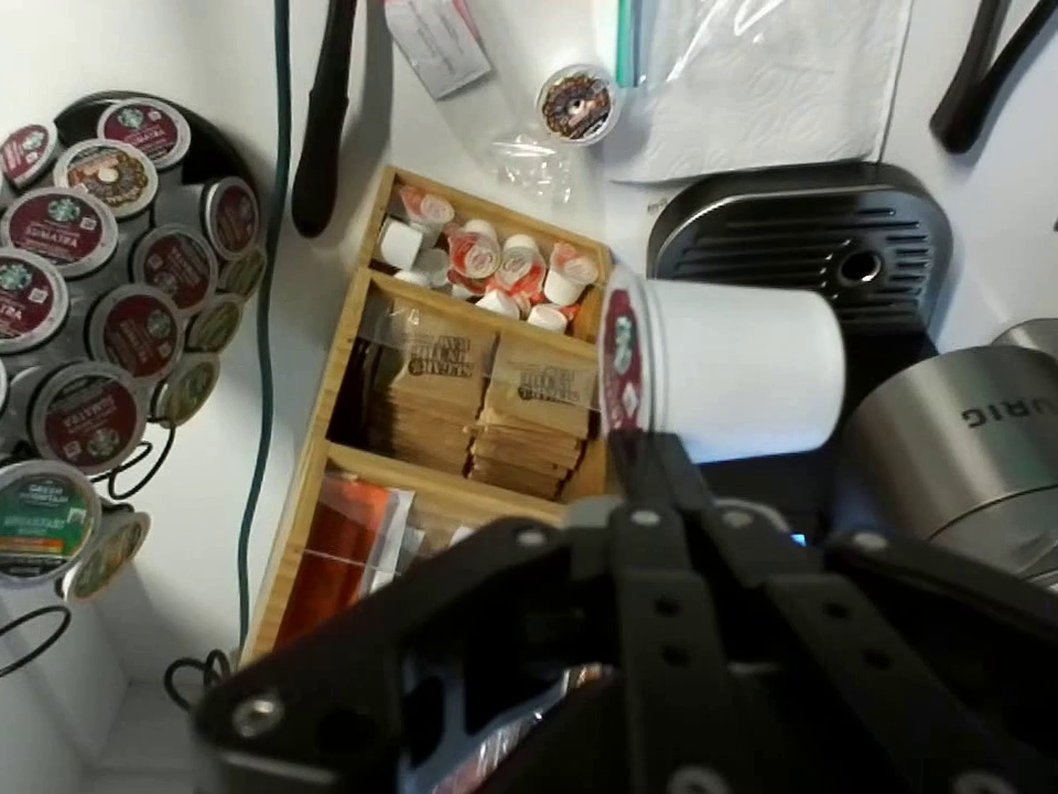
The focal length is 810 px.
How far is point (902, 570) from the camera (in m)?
0.113
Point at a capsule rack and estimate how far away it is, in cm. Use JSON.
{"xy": [10, 291], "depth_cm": 35.5}
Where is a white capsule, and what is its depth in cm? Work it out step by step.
Pixel: (743, 369)
Opposite edges: (597, 357), (844, 389)
Apparent size = √((844 − 597)² + (389 − 357)²) = 249 px
Real size ≈ 5.5 cm
Depth = focal length × real size ÷ apparent size = 810 × 5.5 ÷ 249 = 17.9 cm
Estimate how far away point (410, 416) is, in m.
0.466
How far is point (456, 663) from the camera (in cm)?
10.4
